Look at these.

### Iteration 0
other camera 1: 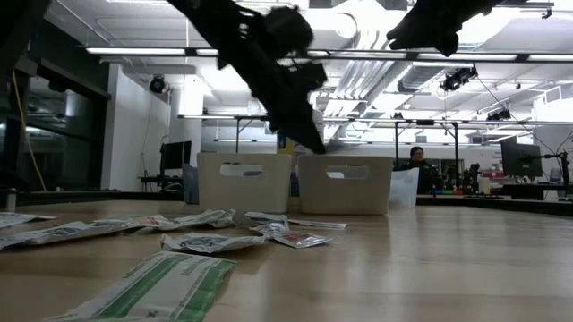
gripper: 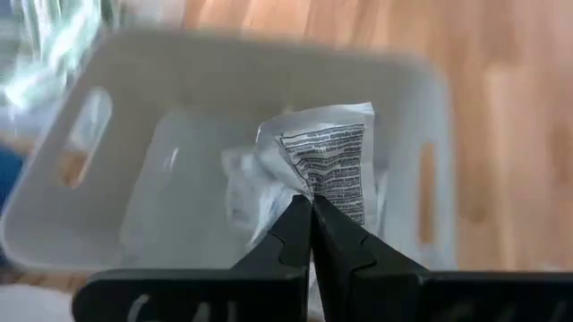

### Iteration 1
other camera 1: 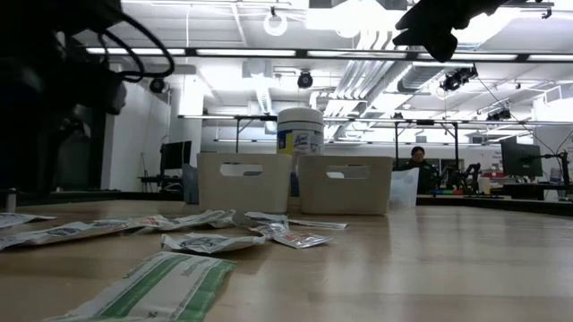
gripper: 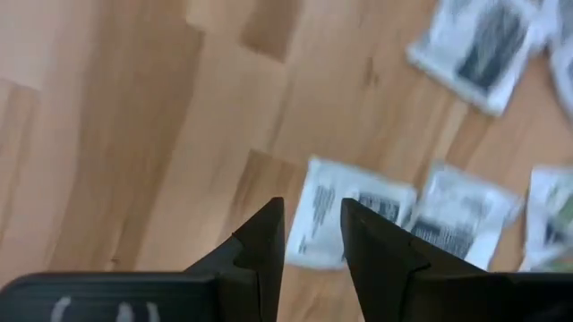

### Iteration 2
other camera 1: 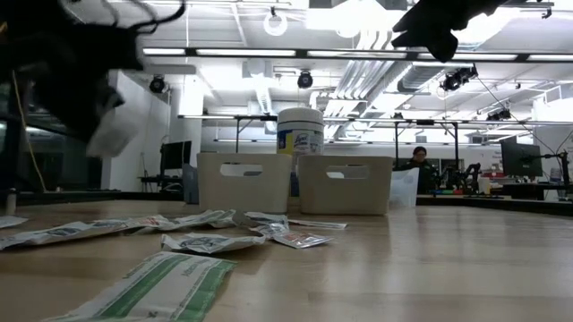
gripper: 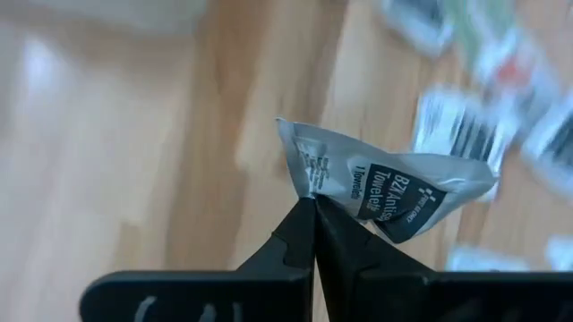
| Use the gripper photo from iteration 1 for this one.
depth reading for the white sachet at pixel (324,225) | 13.8 centimetres. |
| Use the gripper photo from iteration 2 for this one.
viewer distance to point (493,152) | 16.0 centimetres. |
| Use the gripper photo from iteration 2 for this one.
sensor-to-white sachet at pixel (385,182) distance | 10.7 centimetres. |
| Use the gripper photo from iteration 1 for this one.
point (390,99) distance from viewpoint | 13.0 centimetres. |
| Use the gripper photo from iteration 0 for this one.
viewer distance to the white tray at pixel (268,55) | 18.6 centimetres. |
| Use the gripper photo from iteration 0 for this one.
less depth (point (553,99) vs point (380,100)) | Point (380,100). |
